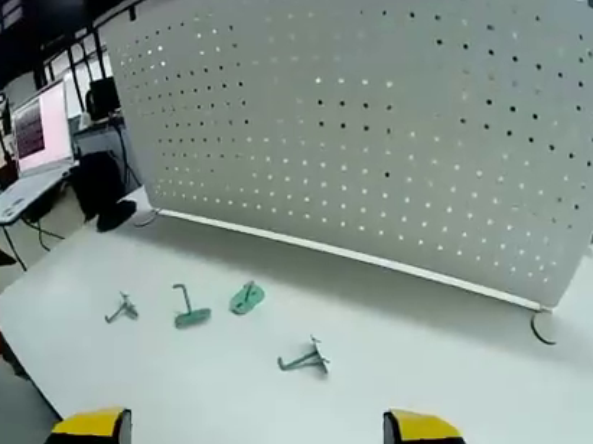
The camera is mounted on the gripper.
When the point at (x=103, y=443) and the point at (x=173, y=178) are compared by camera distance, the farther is the point at (x=173, y=178).
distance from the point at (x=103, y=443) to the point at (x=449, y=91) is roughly 35.2 centimetres
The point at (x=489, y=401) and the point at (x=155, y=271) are 45.7 centimetres apart.
